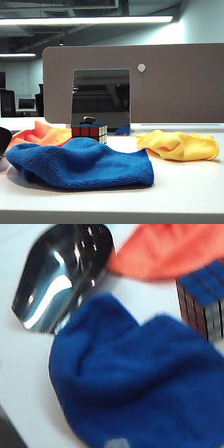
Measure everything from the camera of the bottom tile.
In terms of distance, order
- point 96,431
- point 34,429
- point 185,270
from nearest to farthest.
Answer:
1. point 96,431
2. point 34,429
3. point 185,270

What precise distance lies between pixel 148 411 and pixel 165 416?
0.017 m

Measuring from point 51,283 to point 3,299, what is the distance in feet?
0.281

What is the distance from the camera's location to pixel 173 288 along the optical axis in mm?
562

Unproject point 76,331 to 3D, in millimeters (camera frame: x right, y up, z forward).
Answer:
(-40, 5, 509)

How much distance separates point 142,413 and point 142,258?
0.244 m

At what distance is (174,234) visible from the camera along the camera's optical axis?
615 mm

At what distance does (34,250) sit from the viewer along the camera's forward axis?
23.90 inches

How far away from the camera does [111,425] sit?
0.438 m

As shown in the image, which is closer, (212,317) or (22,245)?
(212,317)

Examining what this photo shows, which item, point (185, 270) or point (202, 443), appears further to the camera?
point (185, 270)

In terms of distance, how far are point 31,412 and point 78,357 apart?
0.254 feet

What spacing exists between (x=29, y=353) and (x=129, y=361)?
14.1cm

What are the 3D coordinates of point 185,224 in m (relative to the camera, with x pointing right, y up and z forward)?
(0.102, 0.155, 0.607)

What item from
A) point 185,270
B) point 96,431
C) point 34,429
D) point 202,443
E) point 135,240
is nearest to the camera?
point 202,443

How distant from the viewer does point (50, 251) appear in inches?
23.92

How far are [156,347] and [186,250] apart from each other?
174 millimetres

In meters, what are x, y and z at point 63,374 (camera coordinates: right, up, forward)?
(-0.047, -0.037, 0.448)

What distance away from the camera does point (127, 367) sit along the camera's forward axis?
45.3 cm

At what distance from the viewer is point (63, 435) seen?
1.502 feet

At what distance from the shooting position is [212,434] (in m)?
0.411

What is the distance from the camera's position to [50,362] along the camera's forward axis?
468 mm

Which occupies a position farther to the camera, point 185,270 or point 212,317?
point 185,270
